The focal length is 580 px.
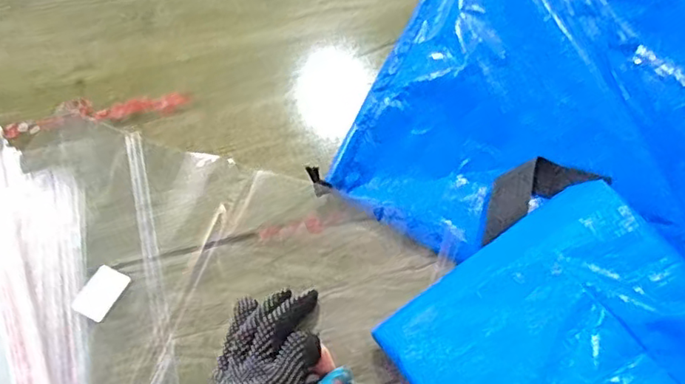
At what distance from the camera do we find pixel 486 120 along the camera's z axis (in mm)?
501

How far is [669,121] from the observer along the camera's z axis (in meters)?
0.494

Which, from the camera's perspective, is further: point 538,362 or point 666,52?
point 666,52

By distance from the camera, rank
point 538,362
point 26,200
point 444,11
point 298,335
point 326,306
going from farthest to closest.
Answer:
point 444,11, point 26,200, point 326,306, point 298,335, point 538,362

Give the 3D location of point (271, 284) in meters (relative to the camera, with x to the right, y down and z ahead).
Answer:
(-0.055, 0.072, 0.454)

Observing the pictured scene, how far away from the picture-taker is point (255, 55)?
56.2cm

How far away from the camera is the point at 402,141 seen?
0.494 metres

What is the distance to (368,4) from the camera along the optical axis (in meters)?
0.592

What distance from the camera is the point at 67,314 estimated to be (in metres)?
0.445

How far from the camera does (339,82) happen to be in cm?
54.4

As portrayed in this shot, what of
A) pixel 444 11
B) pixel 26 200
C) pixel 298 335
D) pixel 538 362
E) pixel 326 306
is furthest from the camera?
pixel 444 11

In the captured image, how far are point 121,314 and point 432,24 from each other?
36.6 centimetres

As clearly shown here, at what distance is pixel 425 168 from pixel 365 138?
57 millimetres

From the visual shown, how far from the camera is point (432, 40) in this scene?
535mm

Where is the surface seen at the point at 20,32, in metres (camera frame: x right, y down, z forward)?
(-0.324, -0.161, 0.587)

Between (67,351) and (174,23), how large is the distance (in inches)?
13.15

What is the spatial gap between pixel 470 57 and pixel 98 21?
0.374m

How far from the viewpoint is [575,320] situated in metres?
0.342

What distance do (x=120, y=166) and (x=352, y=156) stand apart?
0.204 metres

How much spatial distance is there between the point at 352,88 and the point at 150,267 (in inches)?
9.33

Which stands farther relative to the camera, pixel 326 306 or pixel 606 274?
pixel 326 306

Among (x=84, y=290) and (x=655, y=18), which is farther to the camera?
(x=655, y=18)

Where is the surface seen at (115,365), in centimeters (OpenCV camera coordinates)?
(-16.5, 12.7, 42.4)
